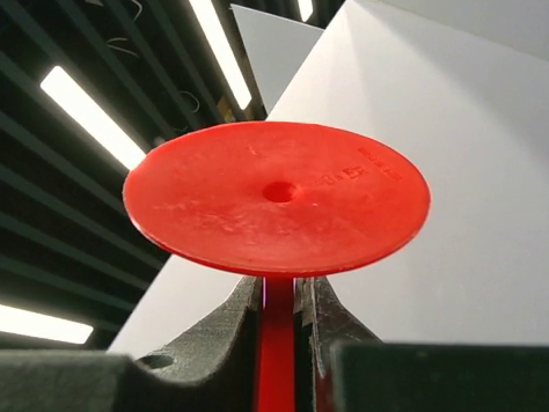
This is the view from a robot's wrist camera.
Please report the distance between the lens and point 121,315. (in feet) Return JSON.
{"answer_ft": 8.7}
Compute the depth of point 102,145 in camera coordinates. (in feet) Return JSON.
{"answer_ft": 6.6}
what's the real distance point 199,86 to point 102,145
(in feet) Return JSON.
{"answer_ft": 2.1}
